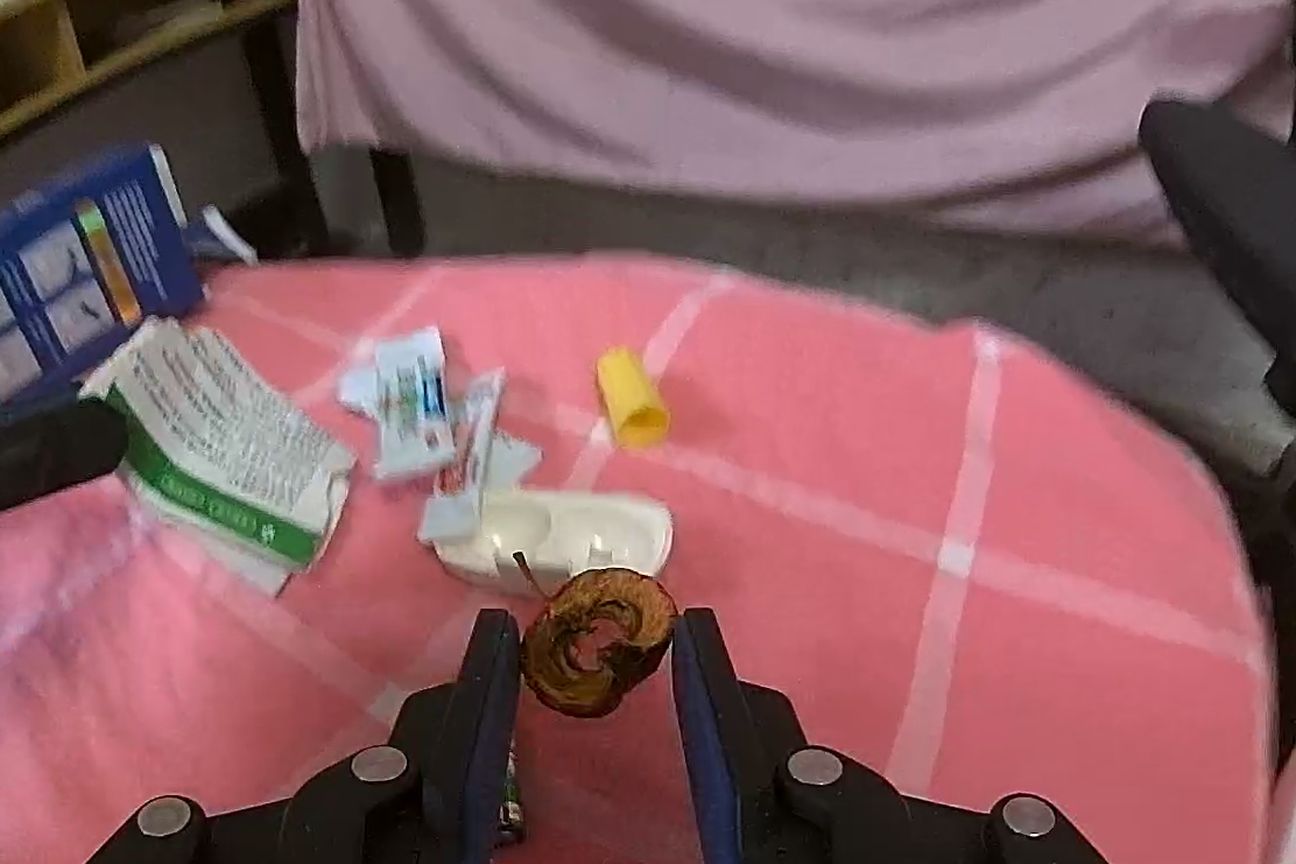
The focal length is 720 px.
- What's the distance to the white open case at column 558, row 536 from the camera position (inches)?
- 6.5 in from the camera.
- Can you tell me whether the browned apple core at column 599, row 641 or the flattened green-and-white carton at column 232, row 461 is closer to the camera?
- I'd say the browned apple core.
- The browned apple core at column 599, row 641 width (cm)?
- 2.8 cm wide.
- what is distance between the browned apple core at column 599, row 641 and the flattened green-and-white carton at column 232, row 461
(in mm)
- It comes to 107 mm.
